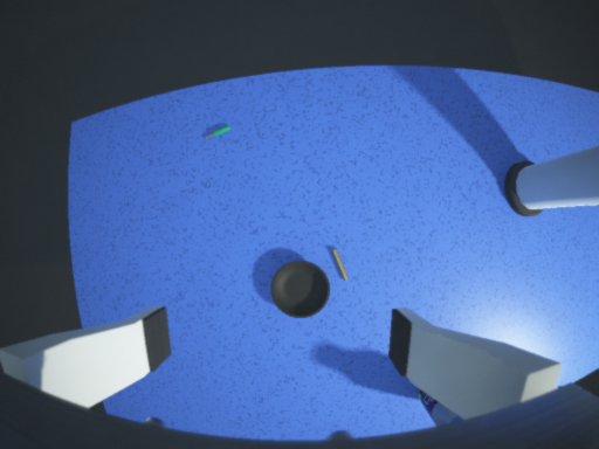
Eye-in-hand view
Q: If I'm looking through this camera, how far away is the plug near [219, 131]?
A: 40.5 centimetres.
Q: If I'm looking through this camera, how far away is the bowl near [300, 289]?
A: 40.1 centimetres.
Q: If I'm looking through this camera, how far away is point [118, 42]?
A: 141.5 centimetres.
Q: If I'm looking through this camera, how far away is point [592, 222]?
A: 38.6 centimetres.
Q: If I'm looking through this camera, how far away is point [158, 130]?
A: 41.7 centimetres.
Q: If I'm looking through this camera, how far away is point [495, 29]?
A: 133.1 centimetres.
